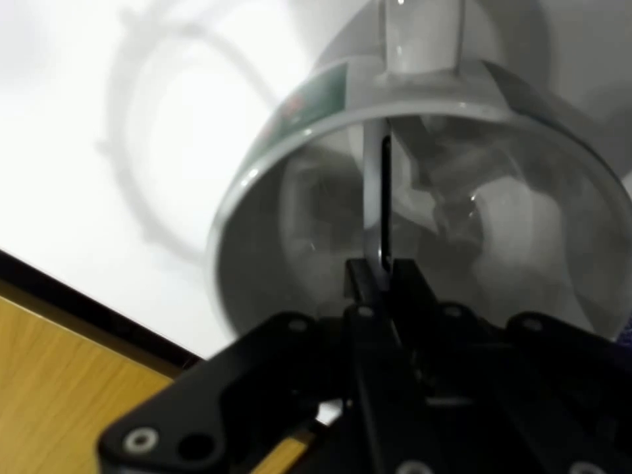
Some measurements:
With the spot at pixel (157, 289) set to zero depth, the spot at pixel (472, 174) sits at -73 mm.
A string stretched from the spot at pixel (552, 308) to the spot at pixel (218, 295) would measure 116 mm.
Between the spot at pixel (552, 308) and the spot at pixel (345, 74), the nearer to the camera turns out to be the spot at pixel (345, 74).
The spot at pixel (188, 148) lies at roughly 220 mm from the camera.
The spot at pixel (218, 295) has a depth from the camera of 148 mm.
